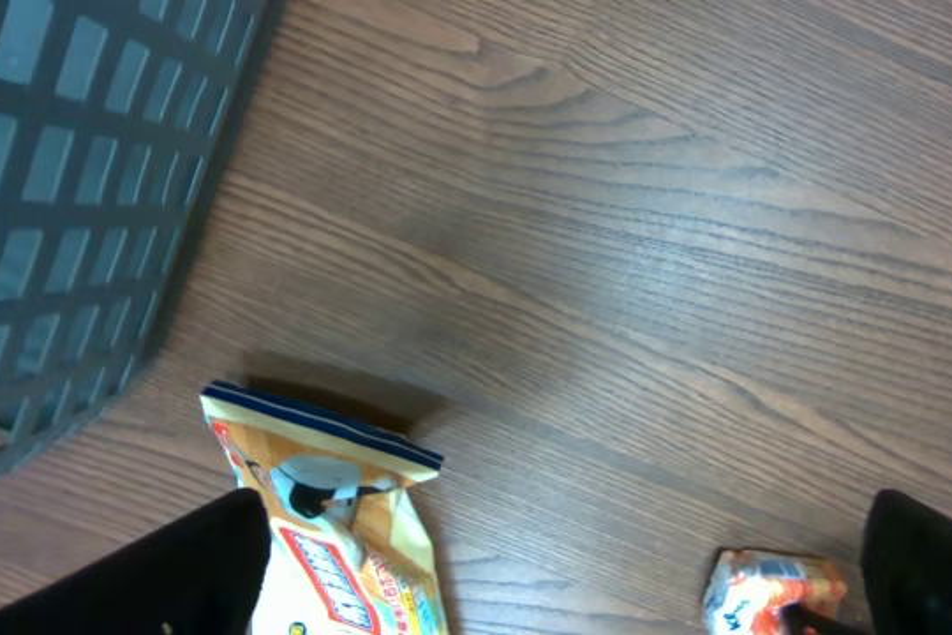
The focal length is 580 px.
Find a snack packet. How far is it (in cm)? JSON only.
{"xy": [762, 581], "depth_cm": 34.0}
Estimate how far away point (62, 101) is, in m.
0.180
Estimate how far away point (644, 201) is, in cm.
33.4
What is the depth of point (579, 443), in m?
0.353
